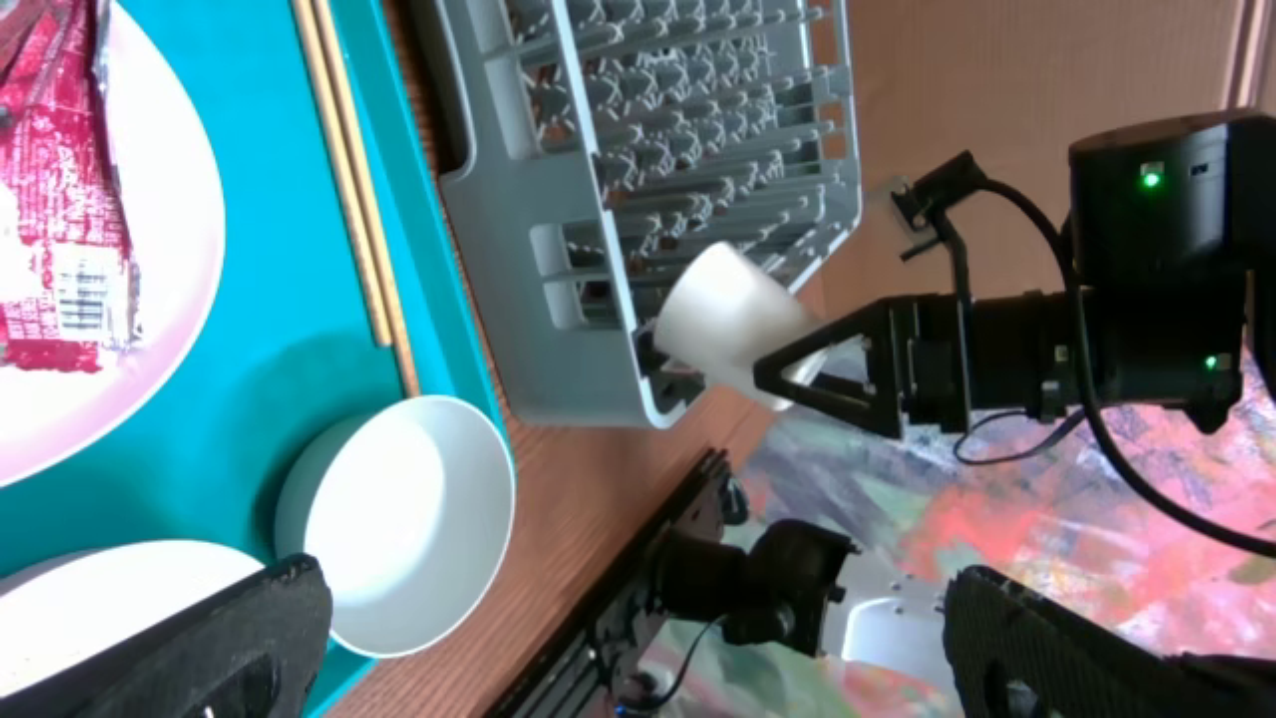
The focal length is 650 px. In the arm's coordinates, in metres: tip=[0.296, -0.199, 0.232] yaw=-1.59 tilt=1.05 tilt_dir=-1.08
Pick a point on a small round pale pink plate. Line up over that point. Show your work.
Small round pale pink plate: pixel (60, 407)
Going straight down, the gripper lands at: (91, 446)
Error right in the image ≈ -0.005 m
Error up in the image ≈ 0.013 m
Image right, in the arm's axes = (cos(yaw), sin(yaw)) = (cos(-1.59), sin(-1.59)) = (-0.019, -1.000)
Image up, in the arm's axes = (-sin(yaw), cos(yaw)) = (1.000, -0.019)
Move = error right · image right + error up · image up = -0.005 · (-0.019, -1.000) + 0.013 · (1.000, -0.019) = (0.013, 0.005) m
New position = tip + move = (0.296, -0.199) + (0.013, 0.005) = (0.309, -0.194) m
Length of the move = √(0.013² + 0.005²) = 0.014 m
Already lined up (within 0.02 m)? 0.014 < 0.02, so yes
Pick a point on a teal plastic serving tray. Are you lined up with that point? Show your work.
Teal plastic serving tray: pixel (286, 369)
Going straight down, the gripper lands at: (91, 446)
Error right in the image ≈ 0.077 m
Error up in the image ≈ 0.023 m
Image right, in the arm's axes = (cos(yaw), sin(yaw)) = (cos(-1.59), sin(-1.59)) = (-0.019, -1.000)
Image up, in the arm's axes = (-sin(yaw), cos(yaw)) = (1.000, -0.019)
Move = error right · image right + error up · image up = 0.077 · (-0.019, -1.000) + 0.023 · (1.000, -0.019) = (0.022, -0.077) m
New position = tip + move = (0.296, -0.199) + (0.022, -0.077) = (0.318, -0.276) m
Length of the move = √(0.022² + (-0.077)²) = 0.080 m
Lined up (within 0.02 m)? 0.080 ≥ 0.02, so no
